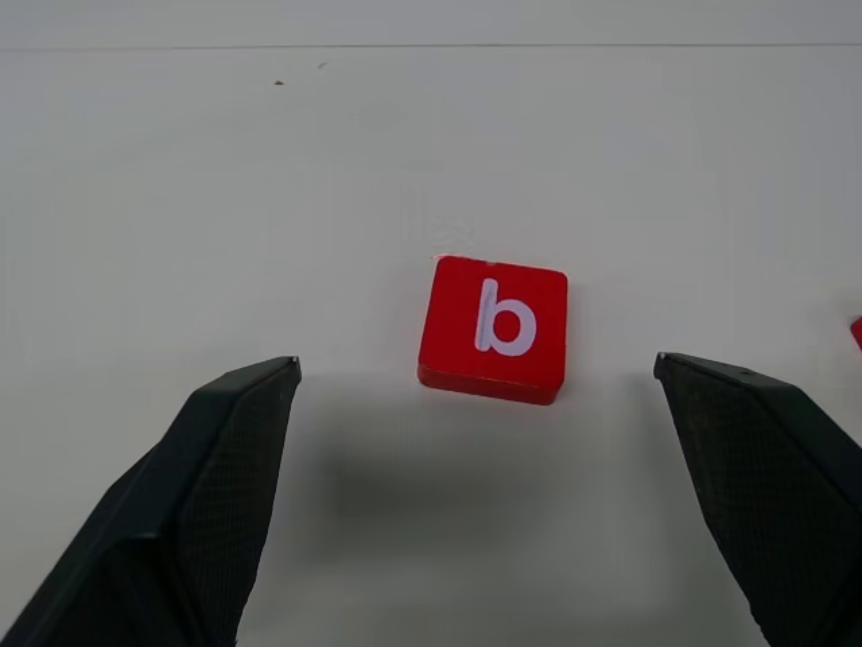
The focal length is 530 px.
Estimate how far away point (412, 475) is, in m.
0.114
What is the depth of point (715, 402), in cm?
8.3
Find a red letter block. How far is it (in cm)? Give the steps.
Position in the image: (494, 322)
Edge pixels: (426, 319), (564, 340)
Span in the image = √((564 − 426)² + (340 − 319)²) = 140 px
Actual span ≈ 3.1 cm
Distance from the camera = focal length × actual span ÷ span in the image = 530 × 3.1 ÷ 140 = 11.7 cm
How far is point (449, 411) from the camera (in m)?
0.122
